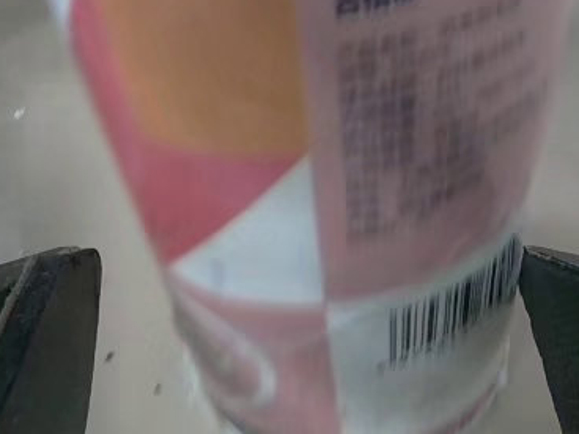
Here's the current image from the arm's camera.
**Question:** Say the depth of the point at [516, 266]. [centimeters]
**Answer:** around 9.8 centimeters

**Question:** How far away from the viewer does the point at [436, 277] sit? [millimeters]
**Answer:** around 83 millimeters

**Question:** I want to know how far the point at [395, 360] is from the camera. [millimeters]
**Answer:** around 91 millimeters

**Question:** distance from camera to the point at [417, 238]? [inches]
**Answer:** around 3.0 inches

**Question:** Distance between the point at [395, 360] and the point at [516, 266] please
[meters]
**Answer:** around 0.025 meters

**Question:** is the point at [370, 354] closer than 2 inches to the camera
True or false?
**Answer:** false

